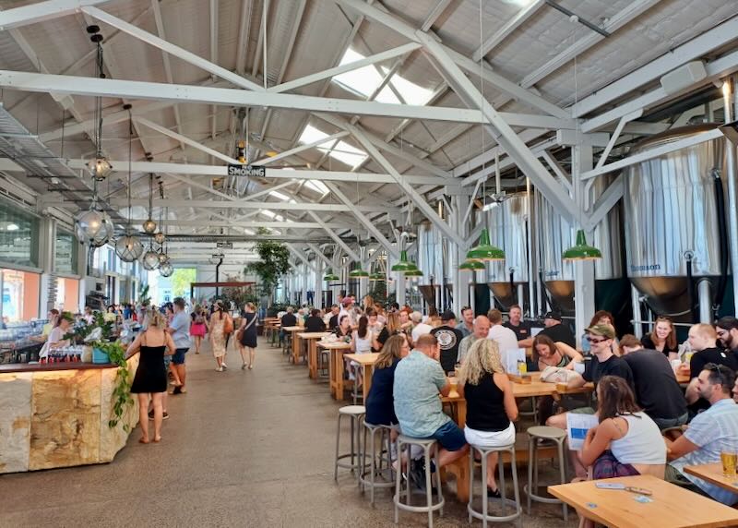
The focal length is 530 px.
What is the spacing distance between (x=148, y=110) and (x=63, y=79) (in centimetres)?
440

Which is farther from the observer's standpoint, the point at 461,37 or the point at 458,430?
the point at 461,37

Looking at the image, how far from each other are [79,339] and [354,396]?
3.66 m

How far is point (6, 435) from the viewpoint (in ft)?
16.0

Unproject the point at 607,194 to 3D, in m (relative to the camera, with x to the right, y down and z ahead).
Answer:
(3.43, -1.00, 7.64)

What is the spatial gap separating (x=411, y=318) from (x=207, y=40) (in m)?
5.93

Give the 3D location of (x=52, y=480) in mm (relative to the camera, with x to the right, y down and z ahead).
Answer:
(-2803, 1913, 4699)

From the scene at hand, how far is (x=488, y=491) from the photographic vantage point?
4160 millimetres

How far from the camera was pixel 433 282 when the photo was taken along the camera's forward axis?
12789 millimetres

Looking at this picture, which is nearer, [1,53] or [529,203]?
[1,53]

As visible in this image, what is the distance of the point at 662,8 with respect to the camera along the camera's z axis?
545 centimetres

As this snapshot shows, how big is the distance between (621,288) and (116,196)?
1366cm

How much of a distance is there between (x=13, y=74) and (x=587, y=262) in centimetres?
733

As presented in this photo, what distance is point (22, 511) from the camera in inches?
157

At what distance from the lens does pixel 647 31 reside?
5.80 meters

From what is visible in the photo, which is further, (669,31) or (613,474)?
(669,31)

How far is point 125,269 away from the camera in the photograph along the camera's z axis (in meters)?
26.3

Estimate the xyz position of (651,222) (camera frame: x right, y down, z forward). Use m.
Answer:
(3.51, -0.52, 6.60)

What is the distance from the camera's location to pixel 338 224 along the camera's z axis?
1834 cm

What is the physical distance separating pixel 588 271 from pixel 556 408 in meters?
2.60

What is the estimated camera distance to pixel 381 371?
14.6 feet

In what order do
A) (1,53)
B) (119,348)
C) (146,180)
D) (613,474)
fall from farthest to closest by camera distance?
(146,180) → (1,53) → (119,348) → (613,474)

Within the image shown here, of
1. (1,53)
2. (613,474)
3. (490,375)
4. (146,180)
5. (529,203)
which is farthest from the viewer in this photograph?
(146,180)
